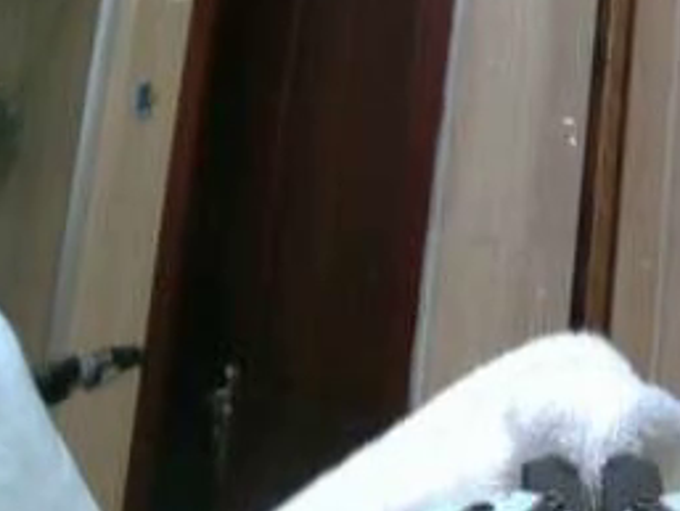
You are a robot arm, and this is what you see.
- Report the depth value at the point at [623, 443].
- Approx. 18.5 centimetres
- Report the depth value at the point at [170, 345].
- Approx. 163.1 centimetres
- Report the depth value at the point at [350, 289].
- Approx. 136.8 centimetres
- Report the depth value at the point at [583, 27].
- Approx. 87.1 centimetres
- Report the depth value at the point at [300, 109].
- Approx. 158.0 centimetres
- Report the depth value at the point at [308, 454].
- Approx. 139.5 centimetres
